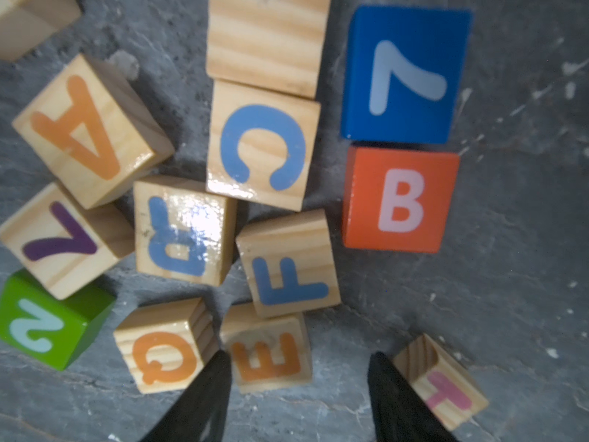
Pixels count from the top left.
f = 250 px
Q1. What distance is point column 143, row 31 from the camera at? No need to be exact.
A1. 77 millimetres

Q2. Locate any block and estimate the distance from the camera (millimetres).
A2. column 91, row 128, 73 millimetres

